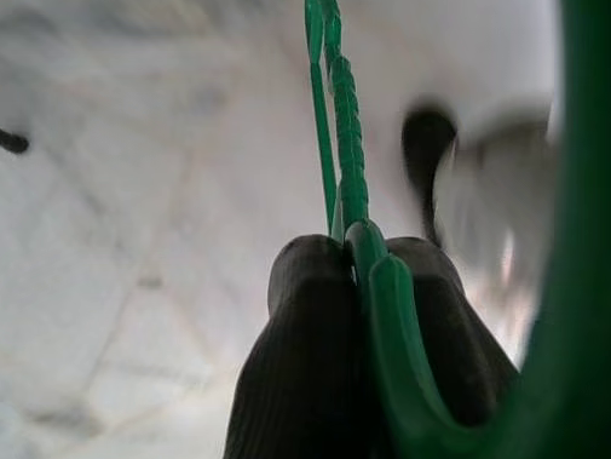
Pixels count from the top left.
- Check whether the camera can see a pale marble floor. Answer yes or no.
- Yes.
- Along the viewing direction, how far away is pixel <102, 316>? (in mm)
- Roughly 678 mm.
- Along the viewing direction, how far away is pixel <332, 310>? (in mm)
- Roughly 68 mm.
